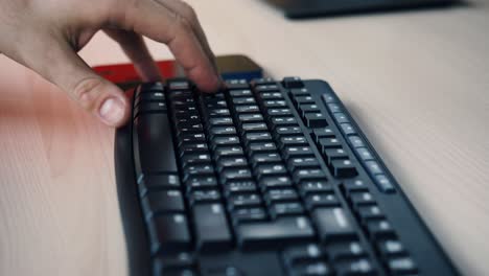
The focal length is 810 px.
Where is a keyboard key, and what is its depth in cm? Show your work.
Location: (275, 233)
Opposite edges: (237, 237), (312, 229)
Size in the image = √((312 − 237)² + (237 − 229)²) = 75 px
Real size ≈ 3.5 cm
Depth = focal length × real size / size in the image = 810 × 3.5 / 75 = 37.8 cm
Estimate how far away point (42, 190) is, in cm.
43.2
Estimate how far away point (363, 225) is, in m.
0.382
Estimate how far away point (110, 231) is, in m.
0.409
